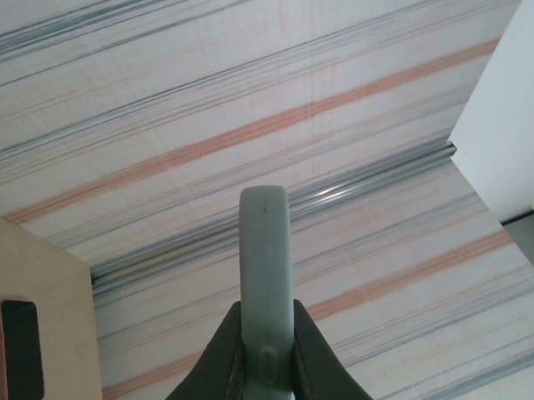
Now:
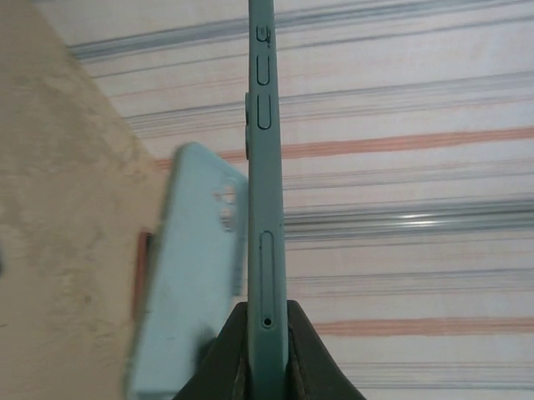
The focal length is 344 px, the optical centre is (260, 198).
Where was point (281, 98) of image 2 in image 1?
[111, 111]
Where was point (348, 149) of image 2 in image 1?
[211, 148]
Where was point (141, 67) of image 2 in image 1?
out of view
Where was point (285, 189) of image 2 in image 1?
[169, 207]
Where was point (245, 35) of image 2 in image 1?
[30, 49]
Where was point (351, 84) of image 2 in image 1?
[178, 79]
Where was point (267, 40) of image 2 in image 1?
moved
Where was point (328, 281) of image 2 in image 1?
hidden
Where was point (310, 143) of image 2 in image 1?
[169, 152]
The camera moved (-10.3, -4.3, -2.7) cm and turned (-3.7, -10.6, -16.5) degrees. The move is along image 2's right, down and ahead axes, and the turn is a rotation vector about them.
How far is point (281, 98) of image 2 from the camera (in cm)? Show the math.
Match in image 1: (111, 111)
Lens distortion: small
With the camera's turn undone = (111, 111) rotated by (3.7, 10.6, 16.5) degrees = (211, 64)
Disparity in x = 211 − 281 = -70 px
Pixels from centre = 211 − 260 = -49 px
Depth = (focal length × move right − pixels from centre × move ahead) ÷ disparity = (344 × (-10.3) − (-49) × (-2.7)) ÷ (-70) = (-3543.2 − 132.3) ÷ (-70) = -3675.5 ÷ (-70) = 52.5 cm
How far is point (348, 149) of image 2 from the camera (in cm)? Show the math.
Match in image 1: (211, 148)
Lens distortion: small
With the camera's turn undone = (211, 148) rotated by (3.7, 10.6, 16.5) degrees = (293, 123)
Disparity in x = 293 − 348 = -55 px
Pixels from centre = 293 − 260 = 33 px
Depth = (focal length × move right − pixels from centre × move ahead) ÷ disparity = (344 × (-10.3) − 33 × (-2.7)) ÷ (-55) = (-3543.2 − (-89.1)) ÷ (-55) = -3454.1 ÷ (-55) = 62.8 cm
